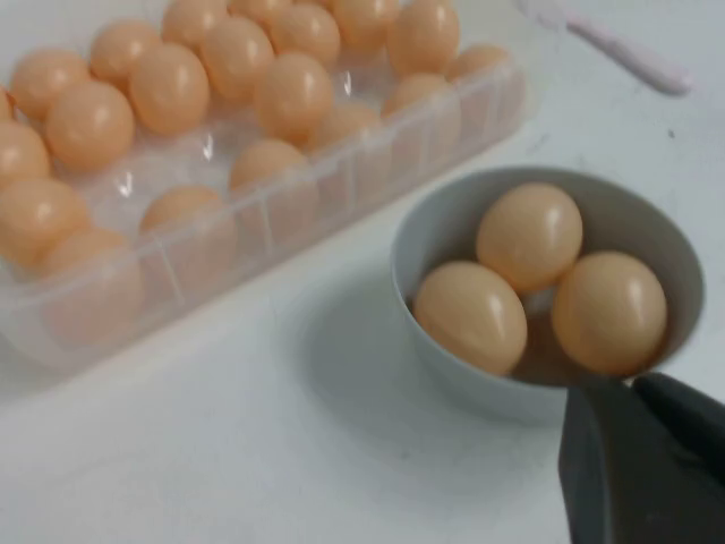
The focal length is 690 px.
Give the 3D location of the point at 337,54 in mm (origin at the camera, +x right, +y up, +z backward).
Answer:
(-17, 137, -423)

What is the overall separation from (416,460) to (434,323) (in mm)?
56

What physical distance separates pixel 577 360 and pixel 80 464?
21.1 centimetres

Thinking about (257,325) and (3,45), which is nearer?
(257,325)

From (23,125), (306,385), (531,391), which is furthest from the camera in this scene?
(23,125)

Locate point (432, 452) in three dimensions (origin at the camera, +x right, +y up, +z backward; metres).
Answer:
(0.028, -0.072, -0.284)

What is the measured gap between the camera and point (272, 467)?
28.4cm

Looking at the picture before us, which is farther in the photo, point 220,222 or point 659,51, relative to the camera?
point 659,51

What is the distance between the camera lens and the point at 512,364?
0.924 ft

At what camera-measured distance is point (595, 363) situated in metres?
0.28

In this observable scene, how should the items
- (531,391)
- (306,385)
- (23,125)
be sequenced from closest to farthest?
(531,391)
(306,385)
(23,125)

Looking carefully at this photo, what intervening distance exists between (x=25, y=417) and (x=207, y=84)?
7.89 inches

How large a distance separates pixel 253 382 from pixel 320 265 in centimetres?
7.4

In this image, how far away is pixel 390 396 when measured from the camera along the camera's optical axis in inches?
11.92

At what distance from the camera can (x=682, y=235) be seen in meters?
0.28

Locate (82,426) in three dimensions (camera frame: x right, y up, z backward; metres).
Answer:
(-0.124, -0.065, -0.304)

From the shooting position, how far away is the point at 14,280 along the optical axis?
1.040 ft

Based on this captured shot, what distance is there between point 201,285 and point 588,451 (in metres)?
0.23

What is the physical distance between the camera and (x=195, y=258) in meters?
0.29

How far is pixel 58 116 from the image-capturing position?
35.5 centimetres

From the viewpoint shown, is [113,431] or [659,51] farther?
[659,51]

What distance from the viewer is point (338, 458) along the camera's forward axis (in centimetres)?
28.4

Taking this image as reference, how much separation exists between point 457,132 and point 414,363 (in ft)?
0.42
